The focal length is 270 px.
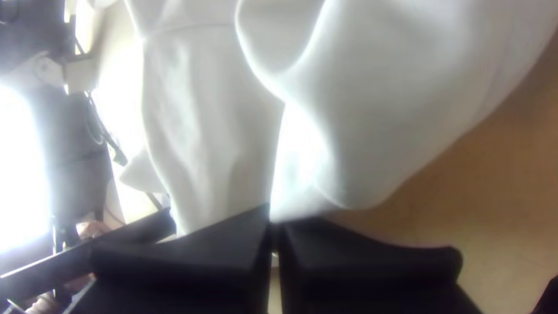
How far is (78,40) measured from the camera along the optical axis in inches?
17.99

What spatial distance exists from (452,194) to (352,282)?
69 mm

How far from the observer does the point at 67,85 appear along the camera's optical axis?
1.086ft

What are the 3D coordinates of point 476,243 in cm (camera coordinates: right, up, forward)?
(8.0, -3.7, 8.1)

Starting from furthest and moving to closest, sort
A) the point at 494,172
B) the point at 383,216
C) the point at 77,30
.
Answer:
the point at 77,30
the point at 383,216
the point at 494,172

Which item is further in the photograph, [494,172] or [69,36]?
[69,36]

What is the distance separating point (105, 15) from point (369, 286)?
0.413m

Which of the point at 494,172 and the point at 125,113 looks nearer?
the point at 494,172

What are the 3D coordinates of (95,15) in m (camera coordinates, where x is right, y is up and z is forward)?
(-0.311, 0.233, 0.316)

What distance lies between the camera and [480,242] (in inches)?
3.13

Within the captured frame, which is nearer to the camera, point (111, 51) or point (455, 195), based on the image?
point (455, 195)

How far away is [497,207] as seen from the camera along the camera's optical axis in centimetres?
7.3

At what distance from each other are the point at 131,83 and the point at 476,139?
293mm

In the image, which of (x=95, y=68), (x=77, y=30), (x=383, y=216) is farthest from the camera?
(x=77, y=30)

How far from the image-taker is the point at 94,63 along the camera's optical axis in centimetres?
35.2

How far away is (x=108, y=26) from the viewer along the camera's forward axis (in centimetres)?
27.1

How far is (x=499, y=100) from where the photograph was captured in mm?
63

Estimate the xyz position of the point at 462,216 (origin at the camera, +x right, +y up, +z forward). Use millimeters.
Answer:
(71, -24, 83)

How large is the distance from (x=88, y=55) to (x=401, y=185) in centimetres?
50.2

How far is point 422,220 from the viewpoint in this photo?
0.095 metres

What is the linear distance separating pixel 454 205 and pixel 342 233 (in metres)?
0.053

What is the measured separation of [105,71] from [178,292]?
1.281ft

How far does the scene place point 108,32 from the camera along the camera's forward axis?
277mm
